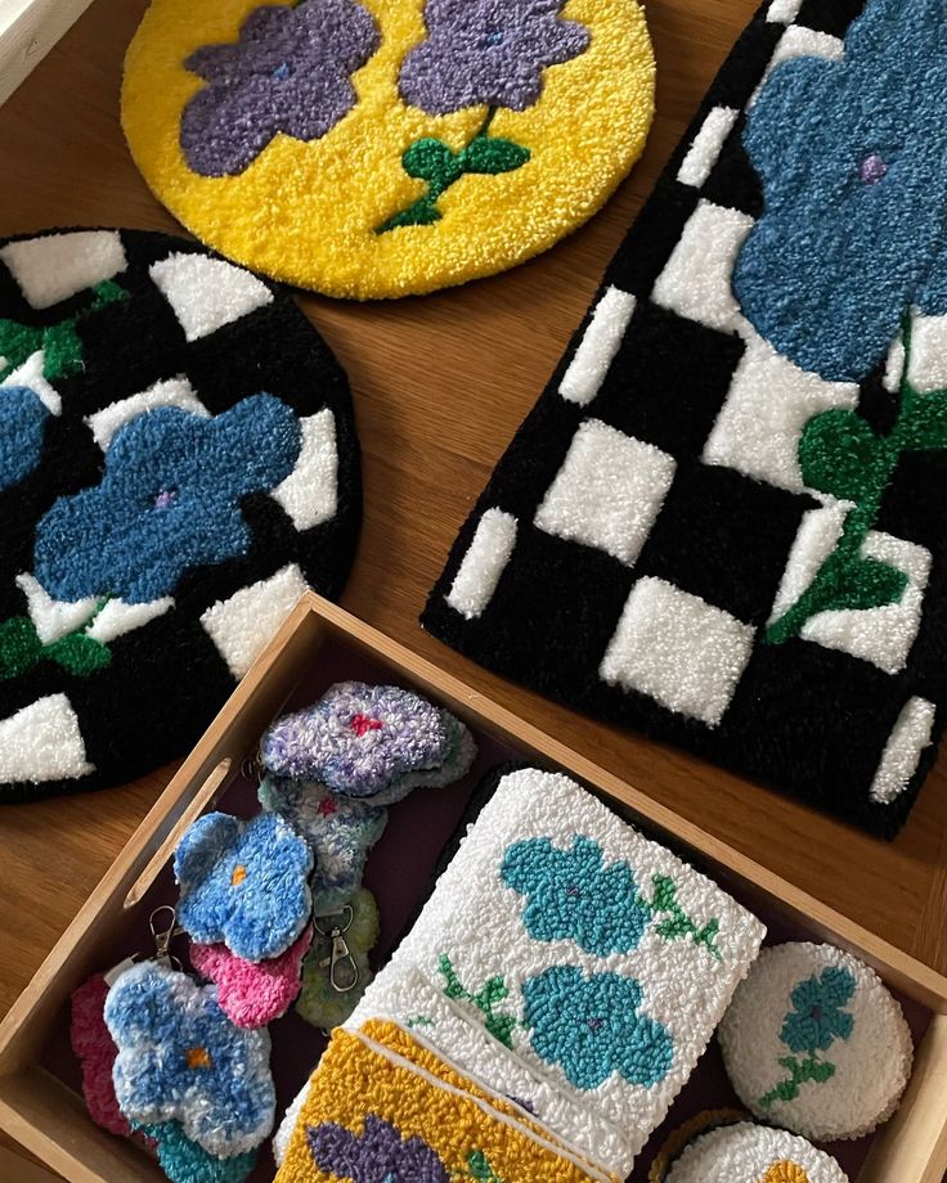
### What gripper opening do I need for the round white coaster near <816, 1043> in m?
I'd put it at 0.10 m.

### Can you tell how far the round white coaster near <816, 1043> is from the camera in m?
Close to 0.76 m.

